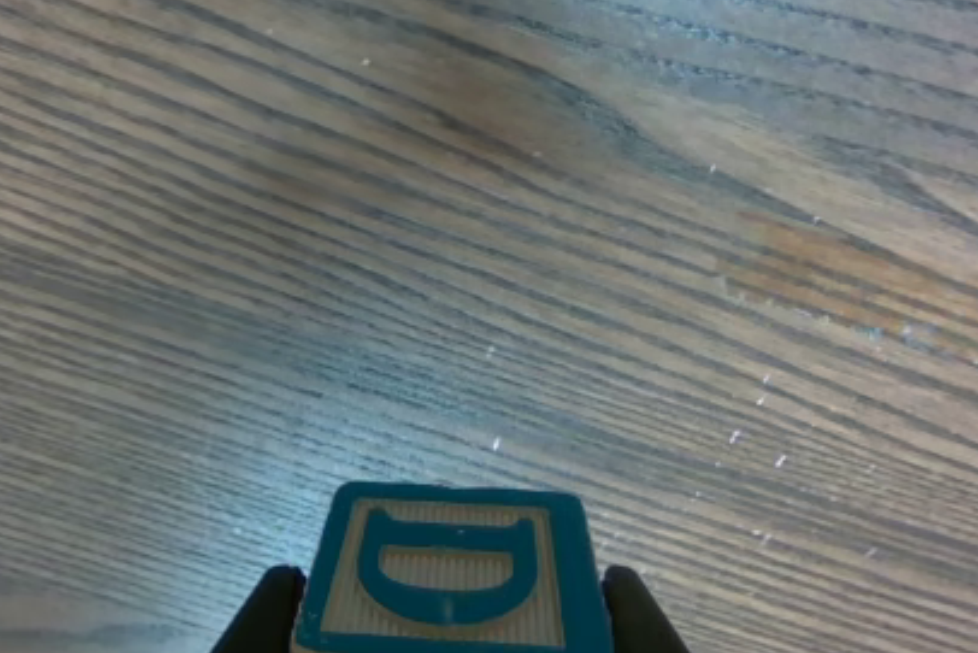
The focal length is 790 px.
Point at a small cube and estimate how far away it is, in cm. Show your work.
Position in the image: (451, 634)
Endpoints: (297, 626), (608, 626)
Apparent size = 608 − 297 = 311 px
Physical size ≈ 3.0 cm
Distance = focal length × physical size / apparent size = 790 × 3.0 / 311 = 7.6 cm
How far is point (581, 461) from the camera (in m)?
0.181
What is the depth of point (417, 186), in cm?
15.9
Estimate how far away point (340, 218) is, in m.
0.162
